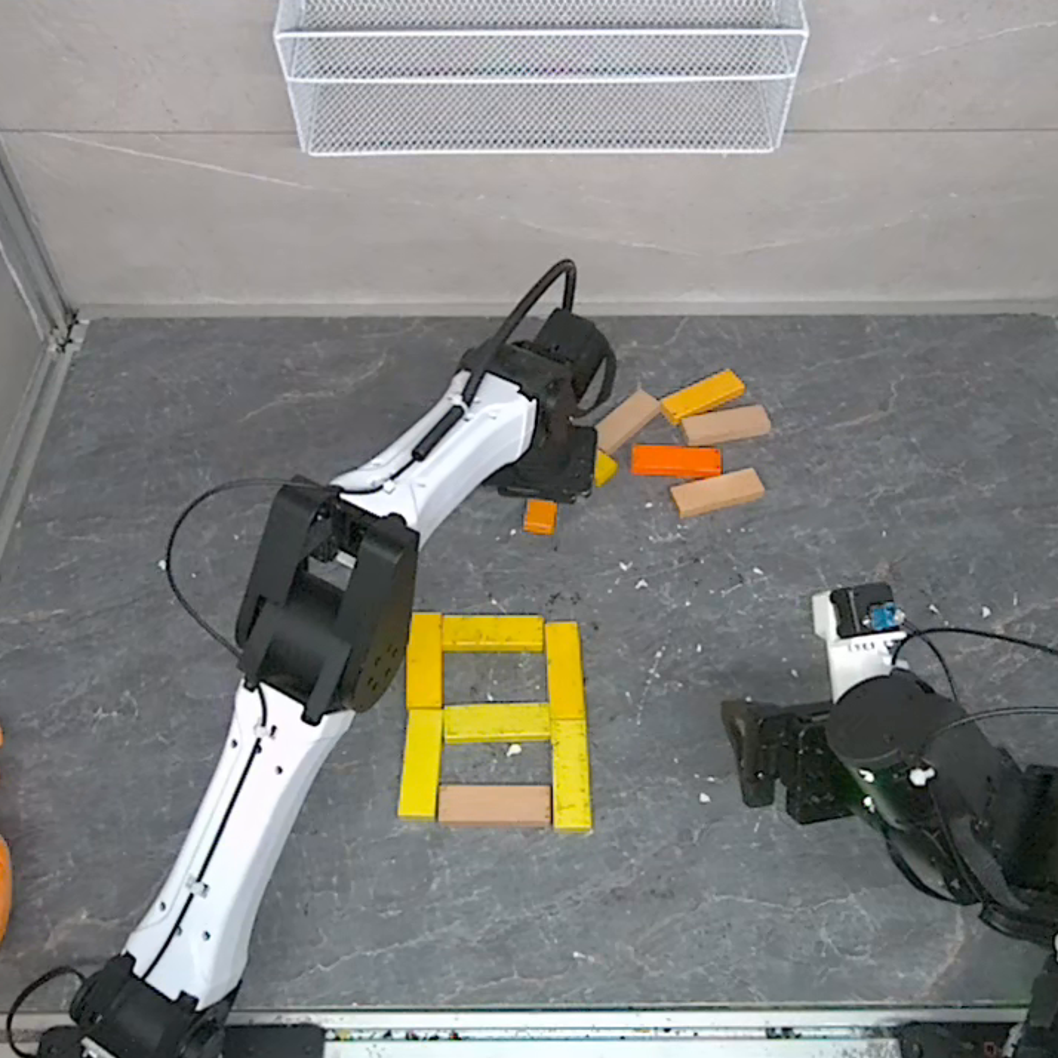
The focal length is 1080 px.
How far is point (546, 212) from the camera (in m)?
1.165
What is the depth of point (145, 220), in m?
1.166
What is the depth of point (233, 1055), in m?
0.758
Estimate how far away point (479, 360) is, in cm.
79.5
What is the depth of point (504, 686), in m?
0.944
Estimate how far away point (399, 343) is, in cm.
120.6
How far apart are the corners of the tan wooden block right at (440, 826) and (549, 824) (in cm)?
8.7
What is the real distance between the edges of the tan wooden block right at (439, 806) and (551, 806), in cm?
9.1
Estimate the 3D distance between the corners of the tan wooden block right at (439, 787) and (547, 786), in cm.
8.8
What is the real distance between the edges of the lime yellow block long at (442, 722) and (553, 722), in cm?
9.4
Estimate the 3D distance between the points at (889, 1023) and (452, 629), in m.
0.450
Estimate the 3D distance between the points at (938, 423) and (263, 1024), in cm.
83.9
